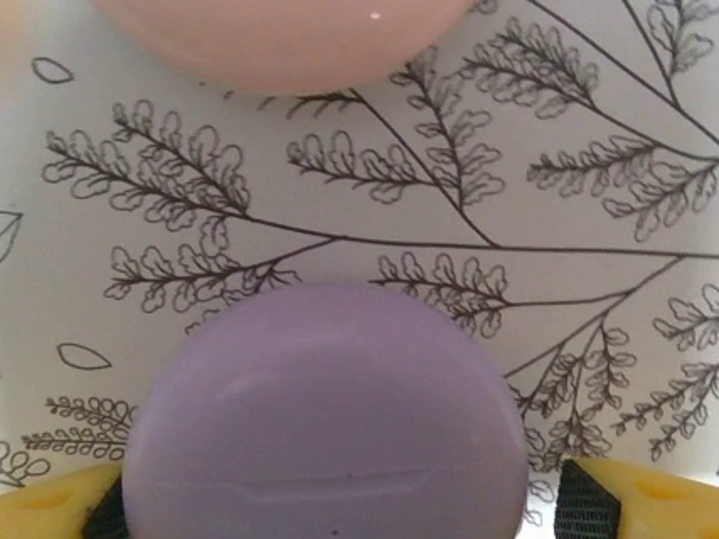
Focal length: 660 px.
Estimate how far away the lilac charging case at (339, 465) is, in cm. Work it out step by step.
Actual size ≈ 4.8 cm
Edge pixels: (125, 465), (526, 465)
Apparent size = 526 - 125 = 401 px
Distance from the camera = focal length × actual size / apparent size = 660 × 4.8 / 401 = 7.9 cm
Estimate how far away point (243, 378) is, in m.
0.073
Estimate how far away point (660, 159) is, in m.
0.087
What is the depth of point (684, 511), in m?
0.073
